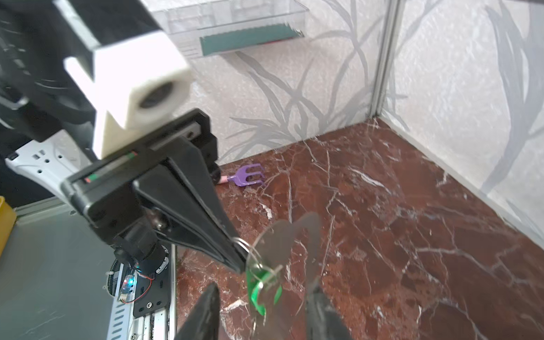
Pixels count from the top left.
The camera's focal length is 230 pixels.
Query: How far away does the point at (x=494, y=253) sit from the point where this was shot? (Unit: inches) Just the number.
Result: 19.3
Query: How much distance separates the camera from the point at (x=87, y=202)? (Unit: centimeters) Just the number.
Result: 12.4
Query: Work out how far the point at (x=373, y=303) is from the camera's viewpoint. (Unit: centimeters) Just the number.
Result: 44.9
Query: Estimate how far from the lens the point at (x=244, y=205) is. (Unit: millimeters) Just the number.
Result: 627
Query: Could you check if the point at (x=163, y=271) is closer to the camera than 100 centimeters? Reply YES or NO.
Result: YES.
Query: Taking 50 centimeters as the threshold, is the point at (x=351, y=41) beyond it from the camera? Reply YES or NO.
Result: YES.
